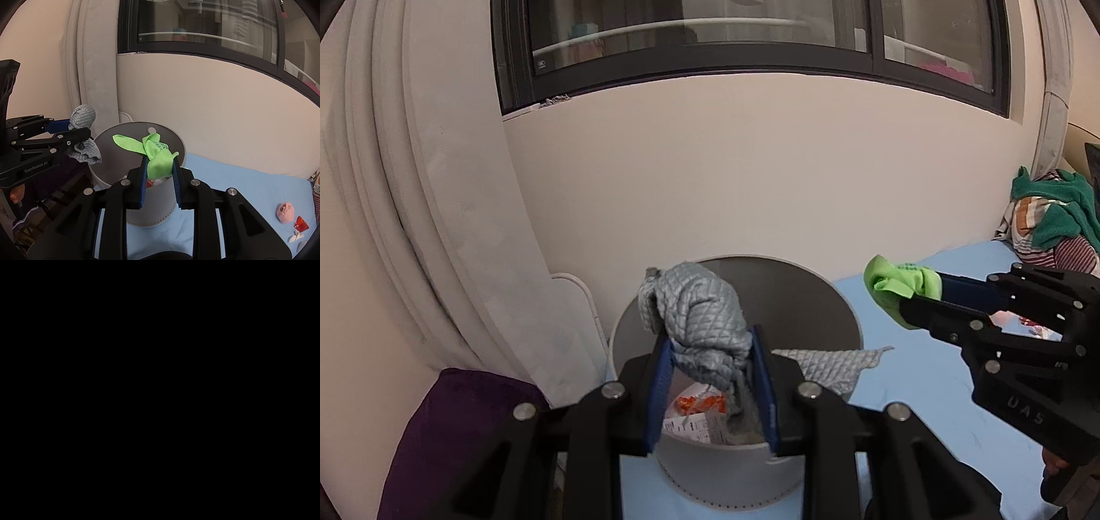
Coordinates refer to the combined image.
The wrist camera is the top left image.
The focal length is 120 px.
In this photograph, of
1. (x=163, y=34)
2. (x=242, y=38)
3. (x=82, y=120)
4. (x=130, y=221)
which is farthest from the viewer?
(x=163, y=34)

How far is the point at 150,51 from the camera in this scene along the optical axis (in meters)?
0.540

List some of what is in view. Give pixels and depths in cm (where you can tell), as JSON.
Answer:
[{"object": "bright green cloth", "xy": [158, 158], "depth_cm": 10.9}, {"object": "pink crumpled wad", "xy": [285, 212]}, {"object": "grey cloth", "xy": [84, 118], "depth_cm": 14.0}, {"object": "white scrap", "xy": [295, 238]}, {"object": "blue sheet", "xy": [250, 184], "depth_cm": 44.3}, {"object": "red wrapper", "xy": [301, 225]}]

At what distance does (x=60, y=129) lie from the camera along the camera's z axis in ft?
0.438

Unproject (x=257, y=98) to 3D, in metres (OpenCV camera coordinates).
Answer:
(0.408, -0.127, 0.386)

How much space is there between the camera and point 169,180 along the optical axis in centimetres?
19.3

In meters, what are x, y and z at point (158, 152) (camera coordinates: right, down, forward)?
(-0.002, 0.023, 0.114)

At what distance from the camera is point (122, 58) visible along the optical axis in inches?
21.39

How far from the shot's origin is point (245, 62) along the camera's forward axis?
0.387 meters

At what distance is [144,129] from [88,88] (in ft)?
1.091

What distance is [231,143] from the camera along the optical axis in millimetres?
524

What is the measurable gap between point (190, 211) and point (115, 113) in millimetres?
534

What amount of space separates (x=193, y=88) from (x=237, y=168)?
47.6 cm

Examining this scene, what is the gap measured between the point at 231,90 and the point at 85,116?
0.504 metres

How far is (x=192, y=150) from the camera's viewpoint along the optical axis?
2.092ft

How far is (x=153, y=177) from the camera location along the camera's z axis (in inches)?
4.42

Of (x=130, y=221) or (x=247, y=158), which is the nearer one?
(x=130, y=221)

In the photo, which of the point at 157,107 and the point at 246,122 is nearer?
the point at 246,122
